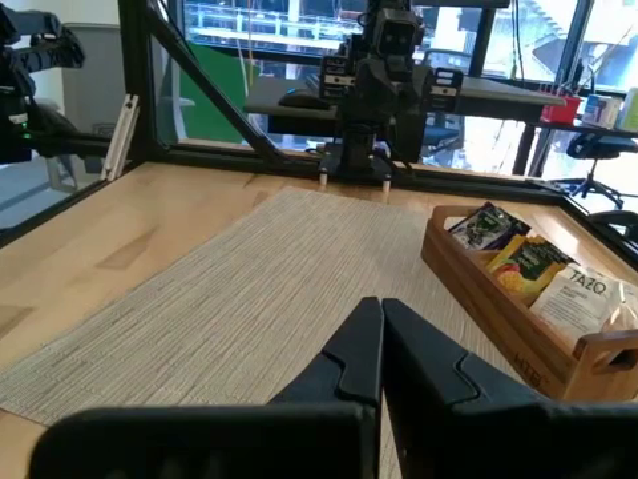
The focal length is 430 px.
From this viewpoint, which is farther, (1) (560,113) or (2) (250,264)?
(1) (560,113)

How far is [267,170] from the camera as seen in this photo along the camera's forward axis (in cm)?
74.1

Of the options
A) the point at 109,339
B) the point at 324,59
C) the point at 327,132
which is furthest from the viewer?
the point at 327,132

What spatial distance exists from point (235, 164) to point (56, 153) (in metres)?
0.304

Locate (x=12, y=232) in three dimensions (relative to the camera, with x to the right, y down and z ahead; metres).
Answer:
(-0.321, -0.008, 0.470)

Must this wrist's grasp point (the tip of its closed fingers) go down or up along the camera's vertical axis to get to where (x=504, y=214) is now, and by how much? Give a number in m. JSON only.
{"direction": "up", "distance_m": 0.046}

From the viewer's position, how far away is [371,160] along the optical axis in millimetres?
745

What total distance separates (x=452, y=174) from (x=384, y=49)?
0.329m

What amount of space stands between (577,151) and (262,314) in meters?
3.748

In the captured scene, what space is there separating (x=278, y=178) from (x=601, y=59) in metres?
3.804

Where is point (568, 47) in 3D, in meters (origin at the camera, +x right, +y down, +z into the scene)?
(1.967, -1.517, 3.274)

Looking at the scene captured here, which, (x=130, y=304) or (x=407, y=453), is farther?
(x=130, y=304)

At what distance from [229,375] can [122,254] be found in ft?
0.693

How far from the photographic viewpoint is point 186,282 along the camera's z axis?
41.3 cm

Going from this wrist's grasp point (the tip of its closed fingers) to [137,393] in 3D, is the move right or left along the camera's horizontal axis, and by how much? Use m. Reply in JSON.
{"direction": "left", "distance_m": 0.136}

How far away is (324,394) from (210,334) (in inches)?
12.05

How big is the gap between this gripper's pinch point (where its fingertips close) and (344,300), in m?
0.304

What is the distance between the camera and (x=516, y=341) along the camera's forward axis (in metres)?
0.343

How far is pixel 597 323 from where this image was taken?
0.301 meters

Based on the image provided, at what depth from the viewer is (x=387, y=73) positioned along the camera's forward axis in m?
0.532

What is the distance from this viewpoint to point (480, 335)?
1.239 ft

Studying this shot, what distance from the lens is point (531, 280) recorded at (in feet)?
1.235

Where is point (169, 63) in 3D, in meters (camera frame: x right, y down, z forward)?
(-0.246, -0.291, 0.728)

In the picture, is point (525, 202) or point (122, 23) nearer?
point (122, 23)

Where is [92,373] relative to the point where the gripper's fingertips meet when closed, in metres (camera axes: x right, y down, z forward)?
(-0.172, 0.072, 0.194)

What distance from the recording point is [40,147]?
2.448ft

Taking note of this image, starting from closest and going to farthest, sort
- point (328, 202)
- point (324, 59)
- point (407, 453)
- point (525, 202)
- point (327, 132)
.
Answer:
point (407, 453), point (324, 59), point (328, 202), point (525, 202), point (327, 132)
